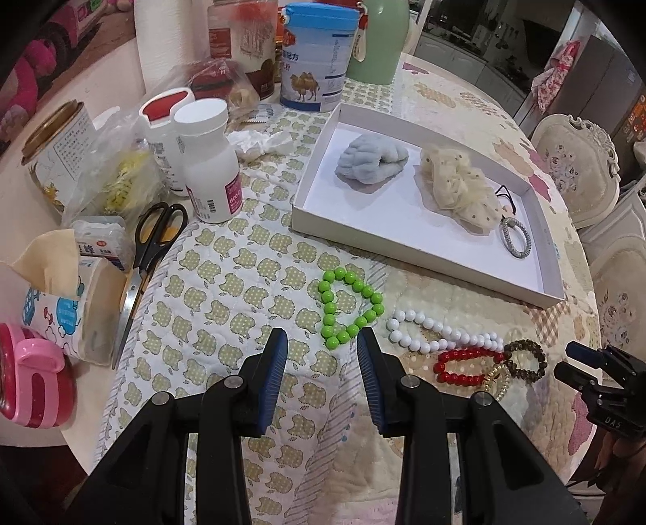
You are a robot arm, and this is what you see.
(1) Verify: pixel 414,175 has smaller depth from the camera than pixel 535,293.
(a) Yes
(b) No
Solution: (b)
(2) Let me know the depth of pixel 330,225.
(a) 13.0 inches
(b) 7.8 inches
(c) 4.7 inches
Solution: (b)
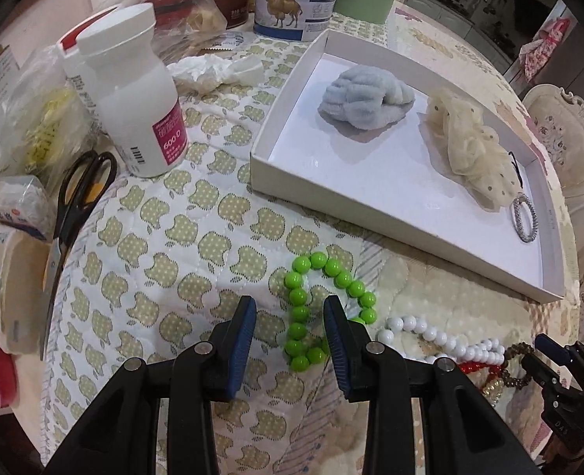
(3) Verify: pixel 304,136 has smaller depth from the camera than pixel 376,217.
(a) Yes
(b) No
Solution: (b)
(4) Let me know the depth of pixel 393,95.
(a) 3.1 inches
(b) 11.5 inches
(c) 6.0 inches
(d) 22.2 inches
Solution: (c)
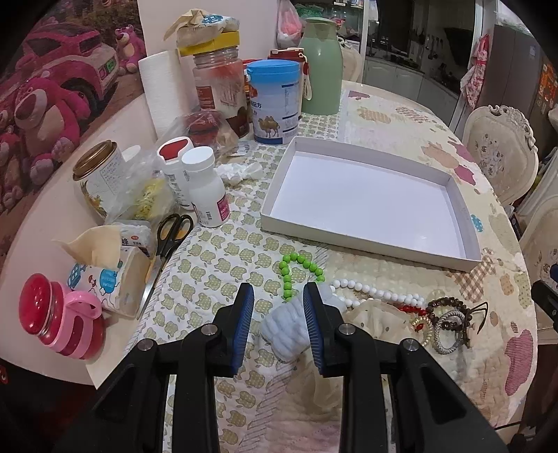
(5) Verify: pixel 311,156 has smaller depth from the camera than pixel 376,308.
(a) No
(b) Yes
Solution: (a)
(6) Let me know the depth of pixel 256,122.
(a) 7.2 inches
(b) 3.3 inches
(c) 33.3 inches
(d) 15.5 inches
Solution: (d)
